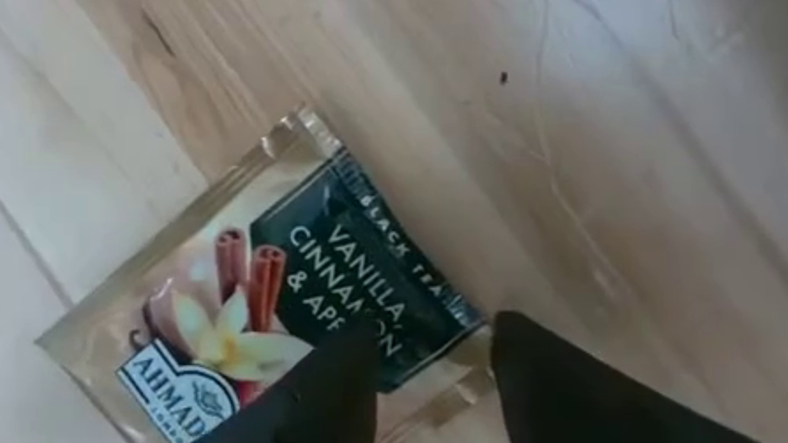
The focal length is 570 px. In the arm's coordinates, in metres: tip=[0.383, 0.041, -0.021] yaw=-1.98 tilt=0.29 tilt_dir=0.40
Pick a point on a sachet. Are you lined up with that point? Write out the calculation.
Sachet: pixel (423, 336)
Spot straight below the gripper: (439, 331)
Error right in the image ≈ -0.001 m
Error up in the image ≈ 0.003 m
Image right, in the arm's axes = (cos(yaw), sin(yaw)) = (cos(-1.98), sin(-1.98)) = (-0.398, -0.917)
Image up, in the arm's axes = (-sin(yaw), cos(yaw)) = (0.917, -0.398)
Move = error right × image right + error up × image up = -0.001 × (-0.398, -0.917) + 0.003 × (0.917, -0.398) = (0.003, 0.000) m
Goal = tip + move = (0.383, 0.041) + (0.003, 0.000) = (0.386, 0.041) m
Distance to move = √(0.003² + 0.000²) = 0.003 m
Lined up (within 0.02 m)? 0.003 < 0.02, so yes
